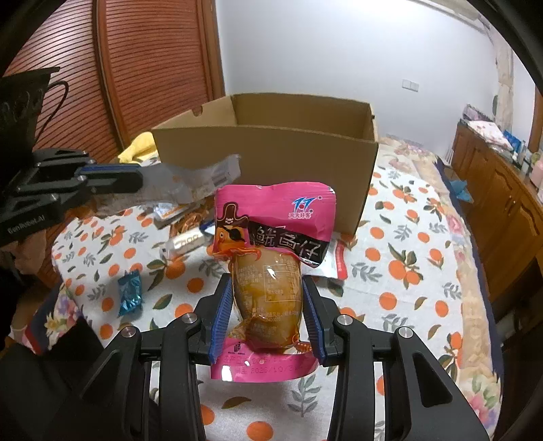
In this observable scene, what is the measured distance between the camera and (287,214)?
0.355 ft

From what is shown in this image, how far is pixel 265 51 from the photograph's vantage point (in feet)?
5.146

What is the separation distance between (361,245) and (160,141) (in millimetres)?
314

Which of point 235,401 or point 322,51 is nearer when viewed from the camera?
point 235,401

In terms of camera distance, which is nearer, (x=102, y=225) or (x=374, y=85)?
(x=102, y=225)

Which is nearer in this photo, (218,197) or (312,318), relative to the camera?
(312,318)

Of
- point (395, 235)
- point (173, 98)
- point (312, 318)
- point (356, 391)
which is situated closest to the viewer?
point (356, 391)

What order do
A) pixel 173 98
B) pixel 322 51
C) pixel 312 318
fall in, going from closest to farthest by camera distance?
pixel 312 318 → pixel 173 98 → pixel 322 51

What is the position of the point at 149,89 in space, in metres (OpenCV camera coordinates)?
(-0.571, -0.663, 0.743)

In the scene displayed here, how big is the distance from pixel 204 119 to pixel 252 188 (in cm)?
31.7

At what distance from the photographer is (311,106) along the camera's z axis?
0.359 meters

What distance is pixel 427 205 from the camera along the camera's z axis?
0.901ft

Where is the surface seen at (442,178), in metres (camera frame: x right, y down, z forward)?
(0.993, -0.260, 0.842)

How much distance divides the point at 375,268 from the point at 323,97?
32.1cm

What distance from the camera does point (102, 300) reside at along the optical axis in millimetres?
189

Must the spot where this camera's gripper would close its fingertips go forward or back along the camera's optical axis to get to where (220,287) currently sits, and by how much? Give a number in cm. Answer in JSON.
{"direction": "back", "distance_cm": 3.0}

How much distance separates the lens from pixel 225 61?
1.765m

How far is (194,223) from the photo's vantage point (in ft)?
0.859

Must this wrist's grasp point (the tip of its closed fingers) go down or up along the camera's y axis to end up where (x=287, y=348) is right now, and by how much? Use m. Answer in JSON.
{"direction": "down", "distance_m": 0.024}

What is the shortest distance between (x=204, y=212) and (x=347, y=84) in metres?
2.029

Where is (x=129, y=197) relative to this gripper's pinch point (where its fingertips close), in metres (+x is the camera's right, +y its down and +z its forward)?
(-0.109, -0.058, 0.009)

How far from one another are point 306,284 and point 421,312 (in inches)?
6.45

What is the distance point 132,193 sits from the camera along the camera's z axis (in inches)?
5.37

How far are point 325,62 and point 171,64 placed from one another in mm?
1427

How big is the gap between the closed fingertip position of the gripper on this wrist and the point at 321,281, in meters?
0.097

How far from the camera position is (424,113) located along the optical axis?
4.504 feet

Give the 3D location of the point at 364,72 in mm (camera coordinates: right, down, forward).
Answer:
(915, -1410, 1384)
